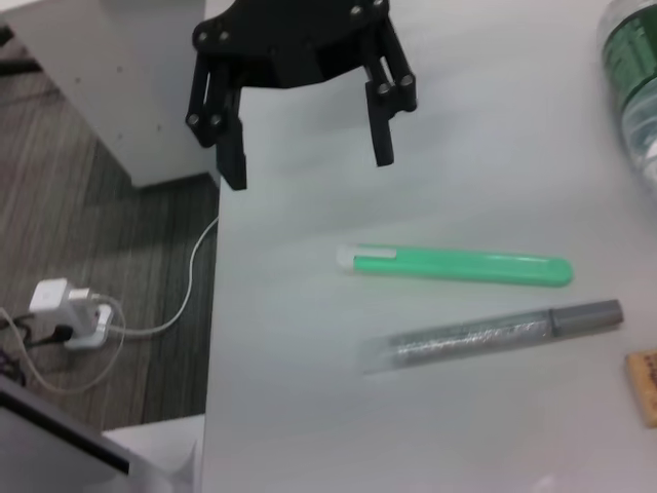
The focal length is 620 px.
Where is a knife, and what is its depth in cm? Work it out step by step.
Position in the image: (457, 267)
Opposite edges: (336, 256), (572, 273)
Size in pixels = √((572 - 336)² + (273 - 256)²) = 237 px
Actual size ≈ 13.0 cm
Distance from the camera = focal length × actual size / size in pixels = 620 × 13.0 / 237 = 34.0 cm
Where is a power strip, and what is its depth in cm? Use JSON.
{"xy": [63, 308], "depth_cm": 127.6}
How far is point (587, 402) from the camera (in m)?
0.29
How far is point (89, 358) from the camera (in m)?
1.37
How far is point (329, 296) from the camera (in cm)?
35.8
